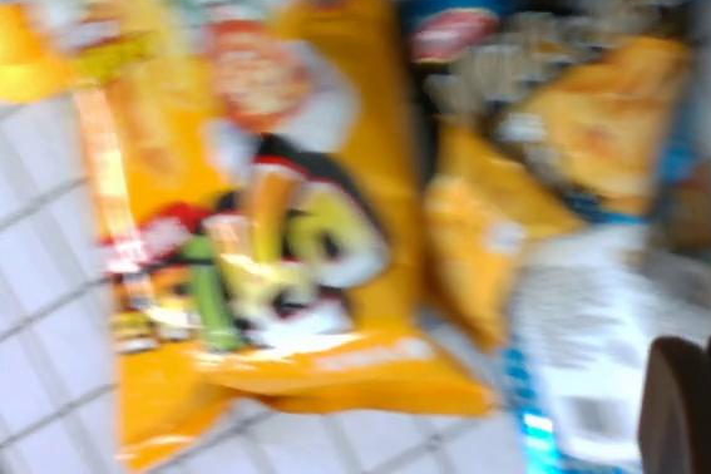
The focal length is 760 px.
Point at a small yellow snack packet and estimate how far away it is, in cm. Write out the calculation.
Position in the image: (489, 211)
Edge pixels: (436, 287), (520, 164)
Span in pixels = sqrt((520 - 436)**2 + (287 - 164)**2) = 149 px
Actual span ~ 6.5 cm
Distance from the camera = focal length * actual span / span in pixels = 760 * 6.5 / 149 = 33.2 cm
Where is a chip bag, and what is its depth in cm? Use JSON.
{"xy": [221, 29], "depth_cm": 30.7}
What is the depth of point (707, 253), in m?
0.324
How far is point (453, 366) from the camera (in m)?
0.316
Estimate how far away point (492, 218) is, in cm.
31.3
